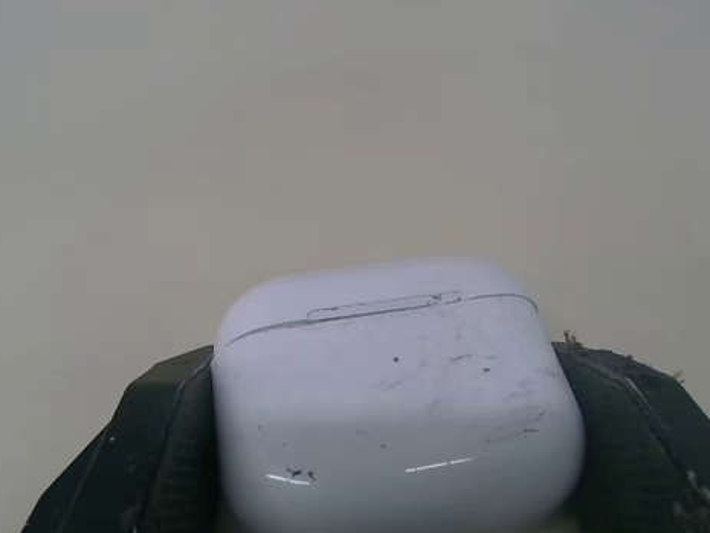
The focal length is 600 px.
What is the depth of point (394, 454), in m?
0.08
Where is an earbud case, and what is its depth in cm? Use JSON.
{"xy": [397, 411], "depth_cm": 7.8}
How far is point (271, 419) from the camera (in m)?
0.08
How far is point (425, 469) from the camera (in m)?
0.08
